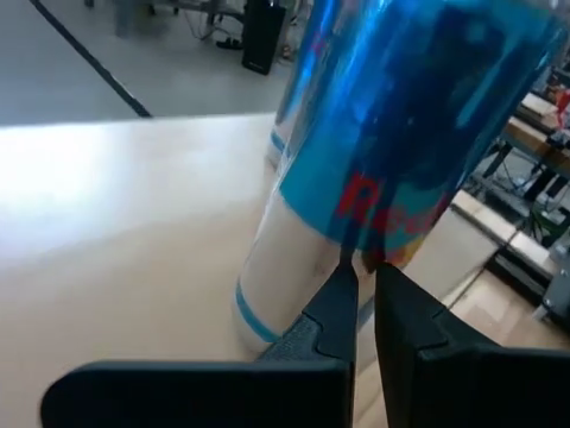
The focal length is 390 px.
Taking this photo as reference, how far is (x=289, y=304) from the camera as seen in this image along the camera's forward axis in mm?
123

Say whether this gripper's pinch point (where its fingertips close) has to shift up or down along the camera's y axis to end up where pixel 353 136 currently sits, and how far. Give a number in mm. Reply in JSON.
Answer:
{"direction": "up", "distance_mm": 38}

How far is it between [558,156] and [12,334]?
1513 mm

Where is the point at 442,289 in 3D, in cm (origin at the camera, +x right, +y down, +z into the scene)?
(8.9, 4.3, 20.9)

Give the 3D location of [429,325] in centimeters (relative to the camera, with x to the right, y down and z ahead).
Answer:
(2.6, 2.0, 6.7)

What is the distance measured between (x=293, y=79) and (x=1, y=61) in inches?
99.38

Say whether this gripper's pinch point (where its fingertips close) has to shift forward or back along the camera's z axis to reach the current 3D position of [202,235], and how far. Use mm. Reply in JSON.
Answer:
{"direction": "forward", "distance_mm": 78}

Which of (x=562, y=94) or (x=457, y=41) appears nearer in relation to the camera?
(x=457, y=41)

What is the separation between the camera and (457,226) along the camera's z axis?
10.64 inches

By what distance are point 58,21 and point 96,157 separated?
3.196m

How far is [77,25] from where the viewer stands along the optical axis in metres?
2.831

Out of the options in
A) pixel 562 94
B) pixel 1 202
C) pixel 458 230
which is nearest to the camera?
pixel 1 202

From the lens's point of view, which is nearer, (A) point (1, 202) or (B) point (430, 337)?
(B) point (430, 337)

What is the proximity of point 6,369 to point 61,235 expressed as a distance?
57mm

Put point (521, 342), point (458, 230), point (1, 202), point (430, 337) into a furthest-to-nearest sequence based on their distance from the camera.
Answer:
1. point (521, 342)
2. point (458, 230)
3. point (1, 202)
4. point (430, 337)

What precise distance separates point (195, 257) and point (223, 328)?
3.8 centimetres

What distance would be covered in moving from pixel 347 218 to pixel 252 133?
19.3 cm

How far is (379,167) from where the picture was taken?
3.57 inches

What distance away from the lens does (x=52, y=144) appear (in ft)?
0.670

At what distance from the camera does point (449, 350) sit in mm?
58

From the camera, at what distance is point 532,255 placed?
56.5 centimetres

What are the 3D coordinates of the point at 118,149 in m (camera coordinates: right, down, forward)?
(-0.089, -0.035, 0.217)

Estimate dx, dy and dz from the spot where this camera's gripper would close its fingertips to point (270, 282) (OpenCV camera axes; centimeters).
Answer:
(-2.5, 0.2, 1.6)

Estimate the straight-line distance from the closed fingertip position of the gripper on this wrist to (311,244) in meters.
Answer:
0.018

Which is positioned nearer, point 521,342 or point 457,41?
point 457,41

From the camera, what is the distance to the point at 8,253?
0.486ft

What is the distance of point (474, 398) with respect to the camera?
0.043m
